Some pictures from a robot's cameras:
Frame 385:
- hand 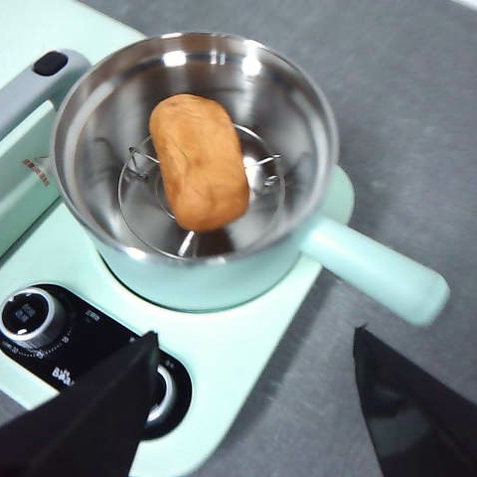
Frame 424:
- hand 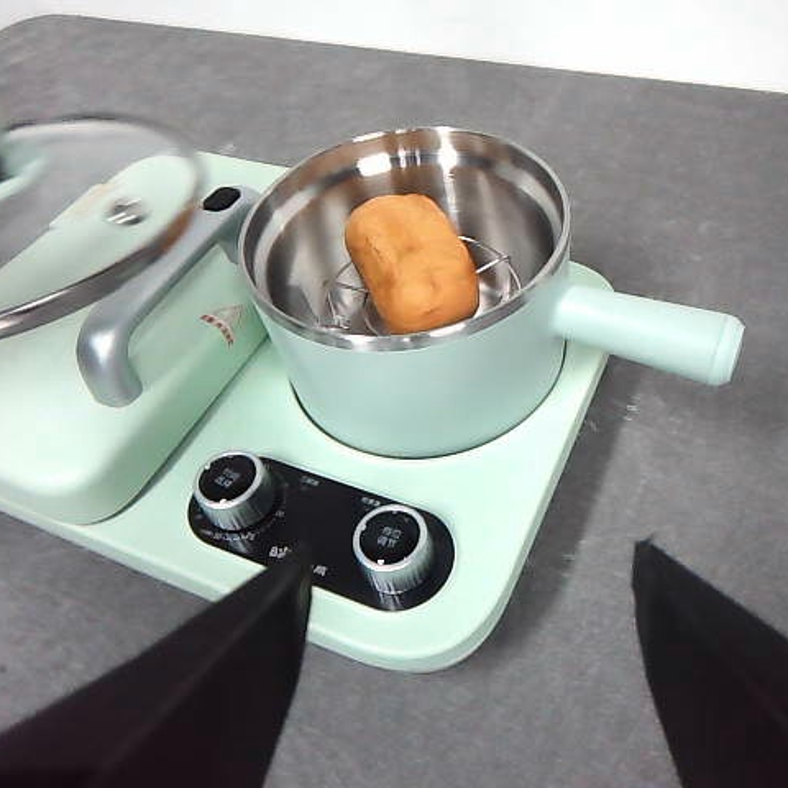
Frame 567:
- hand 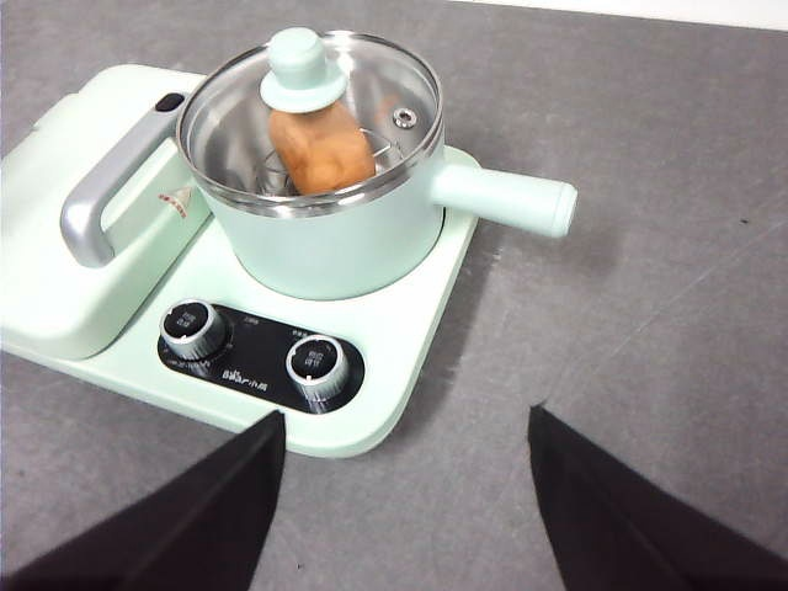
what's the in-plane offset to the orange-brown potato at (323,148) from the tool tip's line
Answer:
Left: 48 mm, then up: 33 mm.
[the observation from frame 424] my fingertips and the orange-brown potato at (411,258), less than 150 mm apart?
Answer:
No.
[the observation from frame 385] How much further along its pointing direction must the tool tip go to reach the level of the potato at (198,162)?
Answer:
139 mm.
